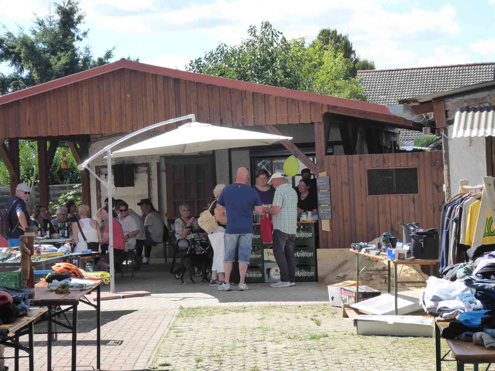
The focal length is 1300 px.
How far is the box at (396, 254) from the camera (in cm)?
1450.0
